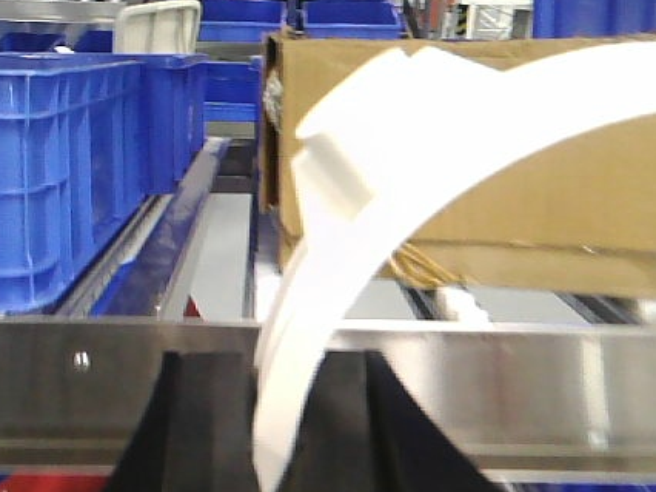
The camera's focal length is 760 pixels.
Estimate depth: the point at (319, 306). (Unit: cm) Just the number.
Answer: 10.1
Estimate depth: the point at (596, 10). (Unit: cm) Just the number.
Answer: 111.0
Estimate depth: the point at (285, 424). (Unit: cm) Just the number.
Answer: 10.1
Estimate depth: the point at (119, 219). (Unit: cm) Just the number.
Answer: 75.8
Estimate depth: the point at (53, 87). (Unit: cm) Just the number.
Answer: 49.1
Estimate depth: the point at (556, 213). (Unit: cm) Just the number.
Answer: 60.0
